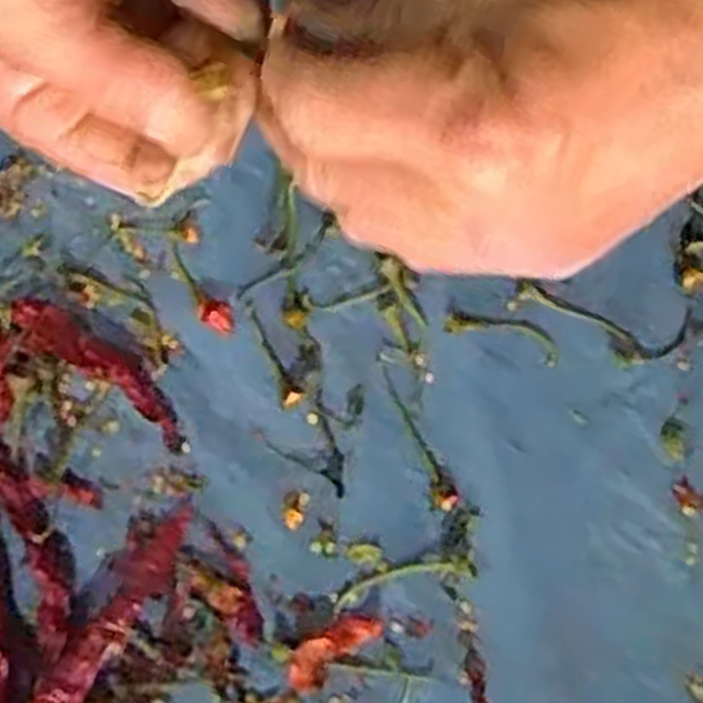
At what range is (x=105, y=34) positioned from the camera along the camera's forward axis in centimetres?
25.8

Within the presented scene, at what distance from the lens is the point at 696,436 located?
402 mm

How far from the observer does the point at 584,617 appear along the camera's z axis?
399mm

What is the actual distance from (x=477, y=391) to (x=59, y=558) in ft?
0.552

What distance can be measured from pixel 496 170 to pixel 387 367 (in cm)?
19.4

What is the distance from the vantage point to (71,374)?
41.5 centimetres

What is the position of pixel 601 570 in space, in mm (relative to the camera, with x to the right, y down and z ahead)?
(94, 79, 401)

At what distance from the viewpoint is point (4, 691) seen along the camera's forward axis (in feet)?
1.285

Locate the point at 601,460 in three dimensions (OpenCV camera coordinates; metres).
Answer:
(0.096, 0.040, 0.404)

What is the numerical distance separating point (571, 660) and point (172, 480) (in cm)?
16.2

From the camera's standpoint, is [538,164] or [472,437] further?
[472,437]

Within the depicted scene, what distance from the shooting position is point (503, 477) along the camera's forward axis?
15.92 inches

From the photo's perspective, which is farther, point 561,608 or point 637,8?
point 561,608

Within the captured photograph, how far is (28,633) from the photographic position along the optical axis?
0.398 m

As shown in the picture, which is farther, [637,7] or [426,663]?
[426,663]

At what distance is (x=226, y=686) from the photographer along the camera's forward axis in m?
0.400

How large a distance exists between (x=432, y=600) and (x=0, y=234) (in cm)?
22.4

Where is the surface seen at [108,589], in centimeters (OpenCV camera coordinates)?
(-8.9, 8.5, 40.4)

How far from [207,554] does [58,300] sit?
0.115 meters

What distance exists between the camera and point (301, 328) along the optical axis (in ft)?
1.358

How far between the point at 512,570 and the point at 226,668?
110 millimetres
